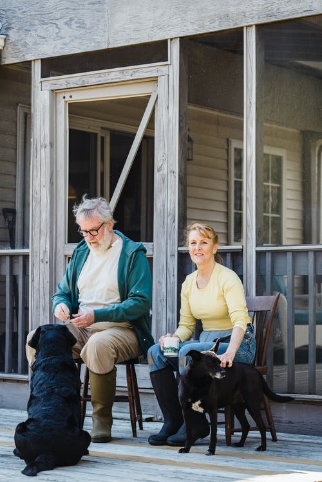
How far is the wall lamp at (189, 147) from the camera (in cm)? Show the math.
Opposite edges: (190, 135), (190, 161)
Actual span ≈ 17.2 cm
Span in the image = 161 − 135 = 26 px
Focal length ≈ 1490 px
Depth = focal length × actual span ÷ span in the image = 1490 × 17.2 ÷ 26 = 985.7 cm
